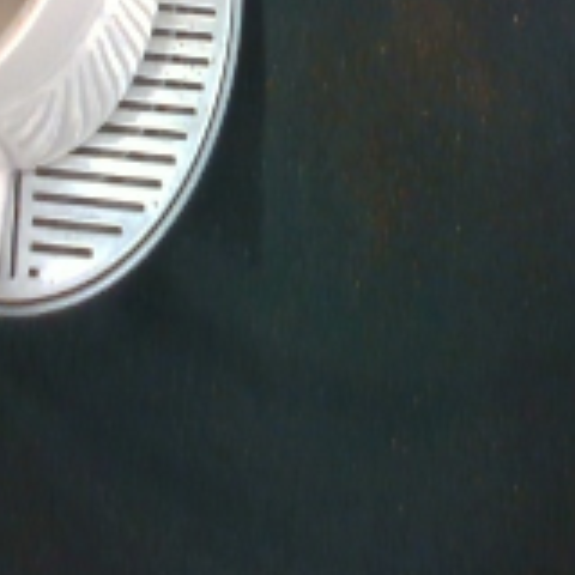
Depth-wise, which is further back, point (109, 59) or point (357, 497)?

point (357, 497)

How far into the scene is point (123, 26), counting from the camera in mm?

approximately 277 millimeters

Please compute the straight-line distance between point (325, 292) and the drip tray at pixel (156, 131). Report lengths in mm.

approximately 72 millimeters

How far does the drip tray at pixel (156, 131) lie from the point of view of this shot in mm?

approximately 298 millimeters

